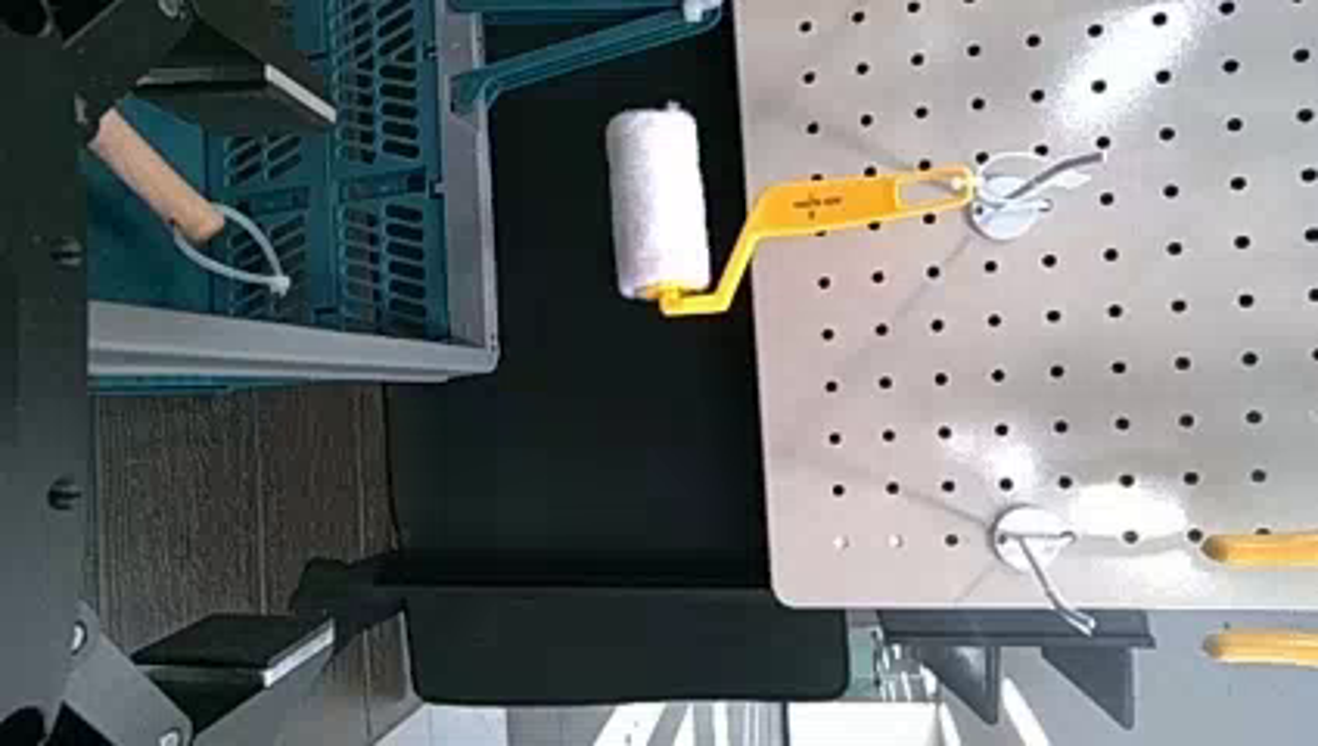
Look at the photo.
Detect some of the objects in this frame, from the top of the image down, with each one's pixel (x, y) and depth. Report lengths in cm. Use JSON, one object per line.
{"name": "yellow paint roller", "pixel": [654, 156], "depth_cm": 29.2}
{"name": "white pegboard hook", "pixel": [1002, 209], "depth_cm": 34.8}
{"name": "white pegboard", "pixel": [1139, 368], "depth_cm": 34.0}
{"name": "white pegboard hook", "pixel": [1027, 539], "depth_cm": 34.9}

